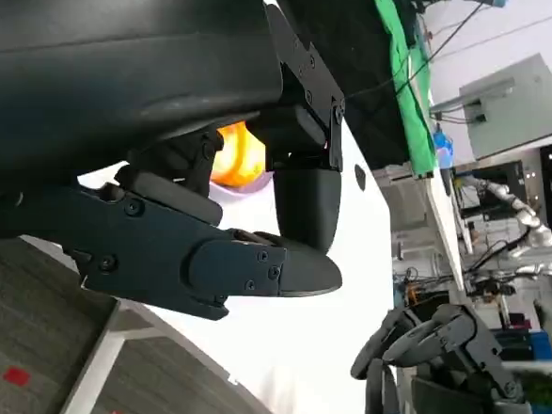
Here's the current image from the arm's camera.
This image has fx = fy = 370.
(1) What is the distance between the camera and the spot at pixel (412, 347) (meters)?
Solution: I'd say 0.214m.
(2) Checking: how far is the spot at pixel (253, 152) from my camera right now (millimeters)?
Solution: Roughly 328mm from the viewpoint.
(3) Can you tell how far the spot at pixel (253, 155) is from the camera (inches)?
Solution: Close to 12.9in.
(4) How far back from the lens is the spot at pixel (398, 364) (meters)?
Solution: I'd estimate 0.216m.
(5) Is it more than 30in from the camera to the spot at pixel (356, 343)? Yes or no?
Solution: no
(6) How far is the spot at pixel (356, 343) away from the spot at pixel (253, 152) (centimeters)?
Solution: It comes to 35.6cm.
